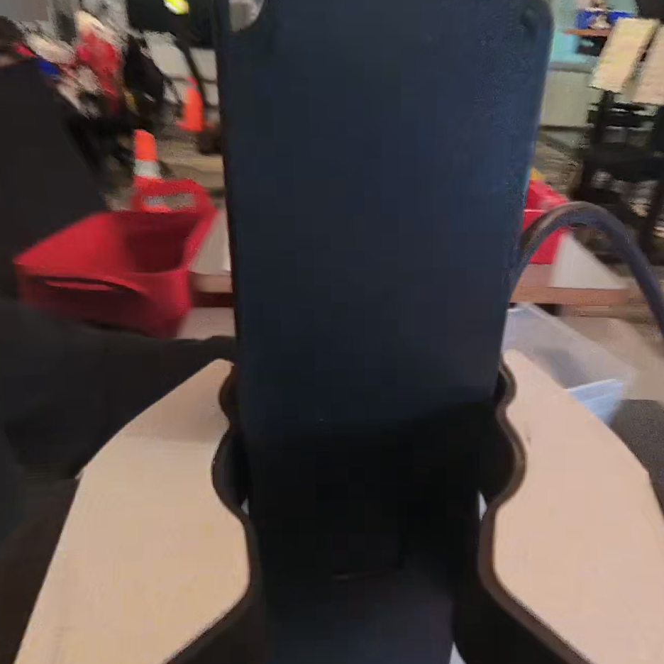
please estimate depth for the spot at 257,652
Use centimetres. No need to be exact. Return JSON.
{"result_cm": 7}
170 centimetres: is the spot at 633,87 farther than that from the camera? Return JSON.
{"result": true}
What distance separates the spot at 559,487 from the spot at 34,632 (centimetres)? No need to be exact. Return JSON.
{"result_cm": 7}
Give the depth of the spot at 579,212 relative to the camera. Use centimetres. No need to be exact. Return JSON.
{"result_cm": 14}
